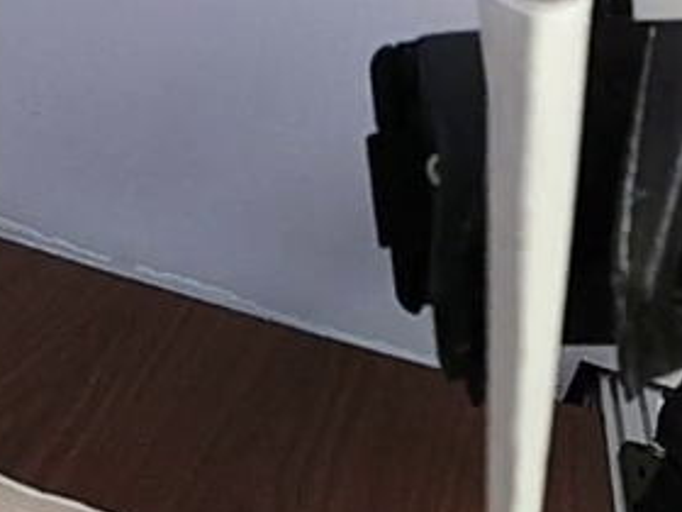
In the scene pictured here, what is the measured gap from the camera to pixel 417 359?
2.517 ft

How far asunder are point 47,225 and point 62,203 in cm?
3.4

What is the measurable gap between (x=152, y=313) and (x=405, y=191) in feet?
1.938

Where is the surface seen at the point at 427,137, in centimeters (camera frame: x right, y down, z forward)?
(1.7, -2.4, 16.2)

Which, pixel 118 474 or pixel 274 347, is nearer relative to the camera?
pixel 118 474

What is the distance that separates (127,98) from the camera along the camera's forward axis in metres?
0.773

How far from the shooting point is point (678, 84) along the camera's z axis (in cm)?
12.0

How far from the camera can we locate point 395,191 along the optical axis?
0.589 feet

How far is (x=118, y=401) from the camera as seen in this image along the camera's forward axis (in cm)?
62.1

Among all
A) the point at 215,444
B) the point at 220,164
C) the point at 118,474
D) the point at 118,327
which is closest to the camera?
the point at 118,474

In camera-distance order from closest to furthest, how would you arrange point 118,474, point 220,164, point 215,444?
point 118,474 < point 215,444 < point 220,164

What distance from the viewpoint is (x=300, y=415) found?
2.132 ft

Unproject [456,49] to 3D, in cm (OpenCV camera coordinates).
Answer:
(2.1, -4.0, 15.4)

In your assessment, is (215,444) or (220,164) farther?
(220,164)

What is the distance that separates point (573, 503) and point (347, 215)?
0.331 metres

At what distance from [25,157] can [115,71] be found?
0.482ft

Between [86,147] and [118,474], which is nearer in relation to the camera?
[118,474]

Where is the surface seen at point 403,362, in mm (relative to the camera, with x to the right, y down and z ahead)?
(57, 98, 754)

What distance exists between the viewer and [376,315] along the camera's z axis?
2.579 ft

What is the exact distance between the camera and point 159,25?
29.04 inches

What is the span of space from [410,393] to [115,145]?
1.235ft

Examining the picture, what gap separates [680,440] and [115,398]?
42.5 cm

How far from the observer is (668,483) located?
55.8 centimetres
